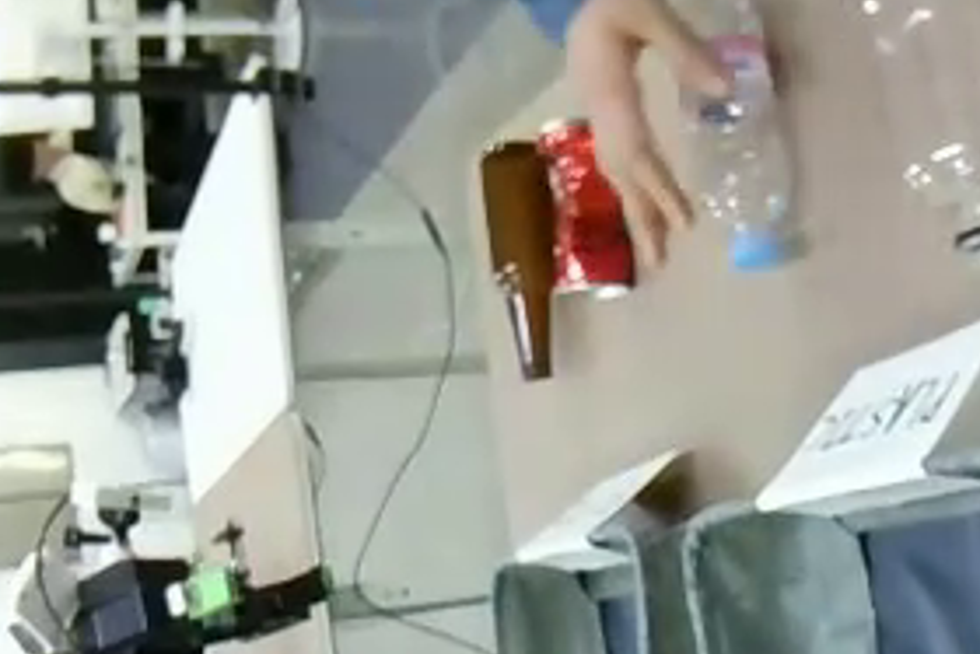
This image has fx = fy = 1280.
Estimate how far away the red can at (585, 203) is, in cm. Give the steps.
Real size ≈ 13.0 cm
Edges: (574, 121), (599, 295)
Size in the image = √((599 − 574)² + (295 − 121)²) = 176 px
Depth = focal length × real size / size in the image = 1280 × 13.0 / 176 = 94.5 cm
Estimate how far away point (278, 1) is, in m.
4.719
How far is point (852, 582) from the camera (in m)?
0.692
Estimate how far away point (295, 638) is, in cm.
199.3
